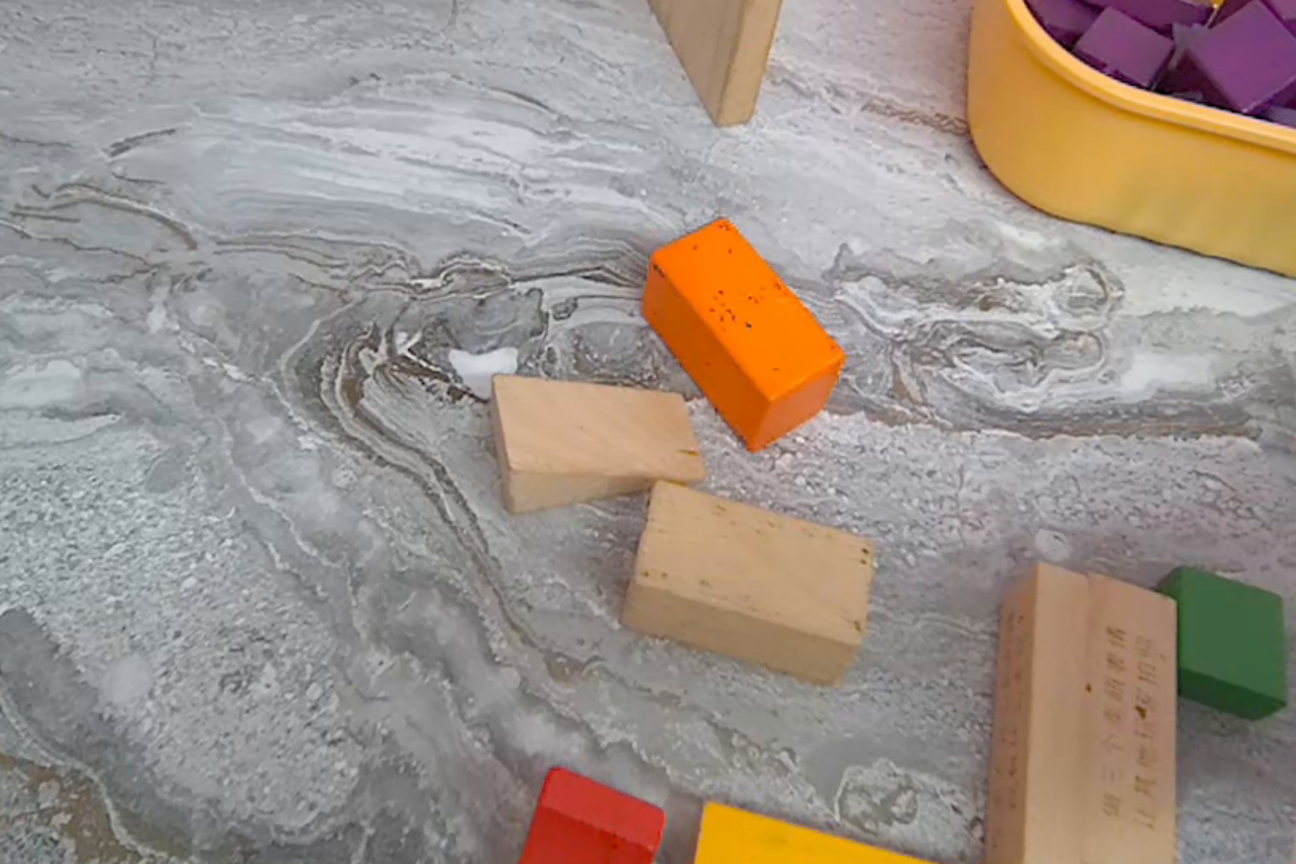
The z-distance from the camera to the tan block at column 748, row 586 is 27 cm.
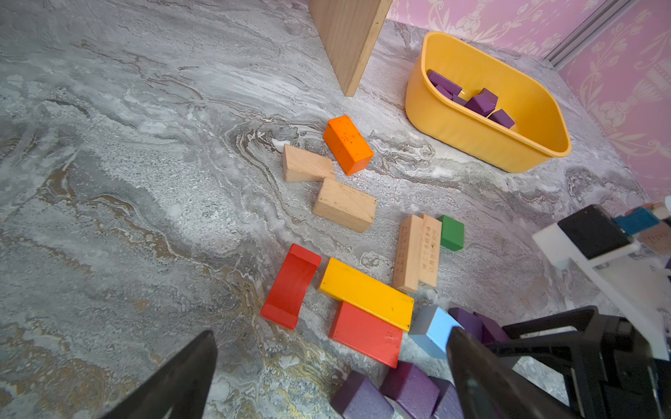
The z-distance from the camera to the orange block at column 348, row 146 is 27 cm.
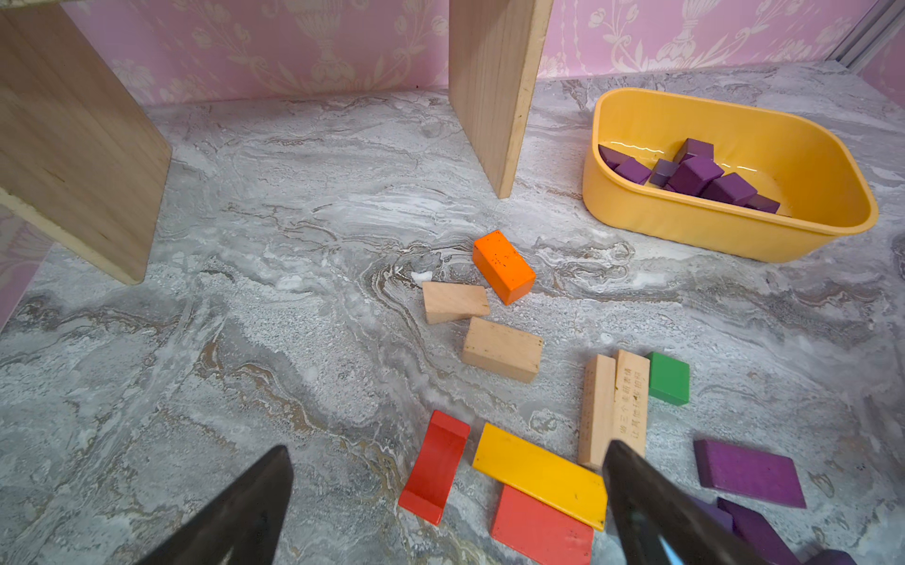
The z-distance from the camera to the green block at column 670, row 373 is 25 cm.
